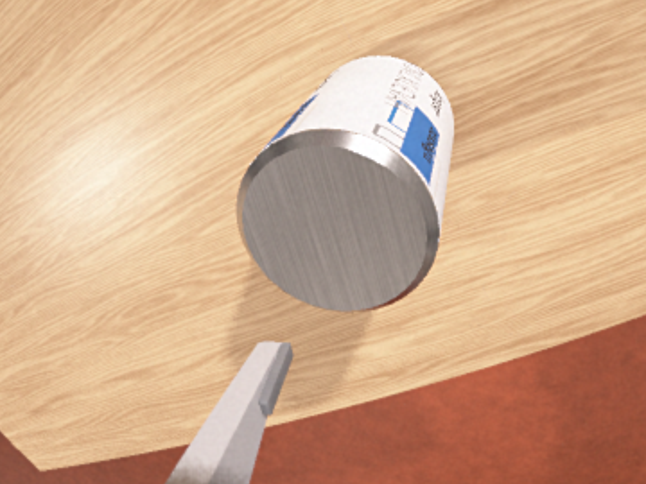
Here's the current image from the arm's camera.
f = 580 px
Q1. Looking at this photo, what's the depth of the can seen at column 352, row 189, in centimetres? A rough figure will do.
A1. 19 cm

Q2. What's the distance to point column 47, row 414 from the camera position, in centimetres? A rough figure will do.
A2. 53 cm

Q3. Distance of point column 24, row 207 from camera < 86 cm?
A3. Yes

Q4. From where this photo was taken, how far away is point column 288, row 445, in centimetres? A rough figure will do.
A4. 187 cm

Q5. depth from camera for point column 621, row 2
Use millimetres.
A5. 226 mm

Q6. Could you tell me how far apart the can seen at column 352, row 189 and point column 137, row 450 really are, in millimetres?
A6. 437 mm

